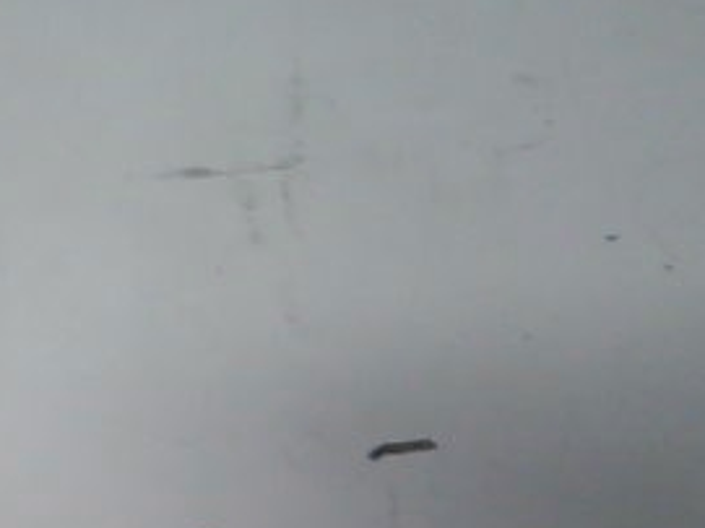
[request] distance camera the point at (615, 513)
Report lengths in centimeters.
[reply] 30.6 cm.
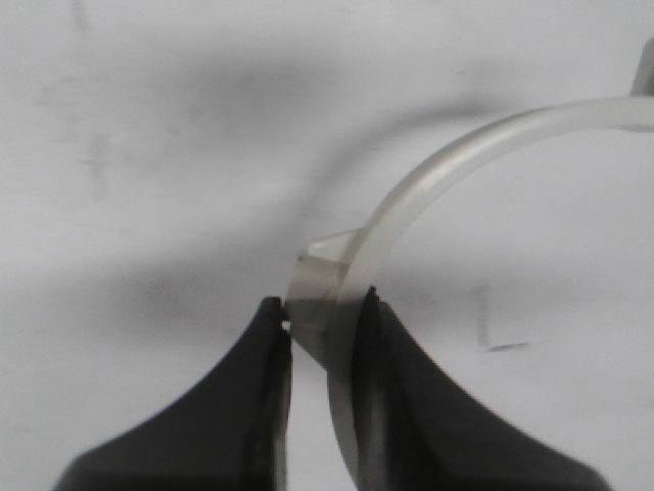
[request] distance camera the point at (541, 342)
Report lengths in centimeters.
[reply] 20.3 cm.
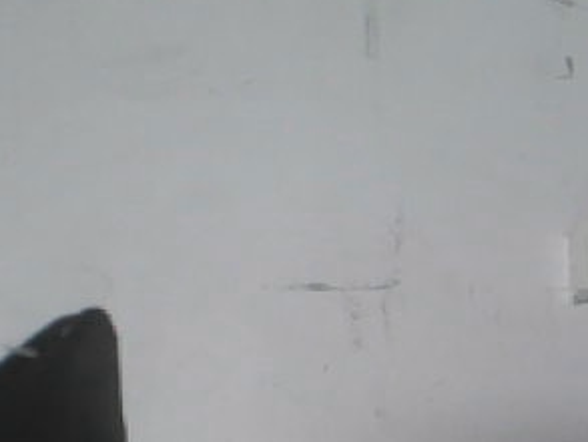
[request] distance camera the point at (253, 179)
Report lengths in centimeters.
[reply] 32.3 cm.
